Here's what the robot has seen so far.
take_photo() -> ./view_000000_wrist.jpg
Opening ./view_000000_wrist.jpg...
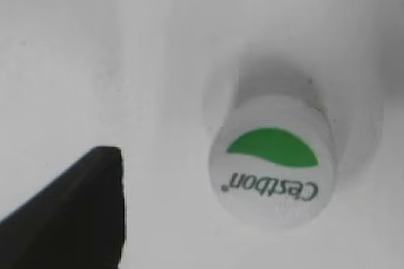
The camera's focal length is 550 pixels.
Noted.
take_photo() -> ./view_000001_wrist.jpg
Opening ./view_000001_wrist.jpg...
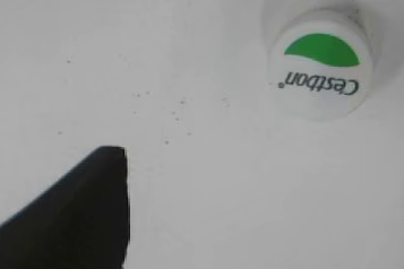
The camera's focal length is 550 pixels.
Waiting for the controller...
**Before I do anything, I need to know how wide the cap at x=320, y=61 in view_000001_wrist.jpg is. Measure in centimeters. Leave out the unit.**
3.0

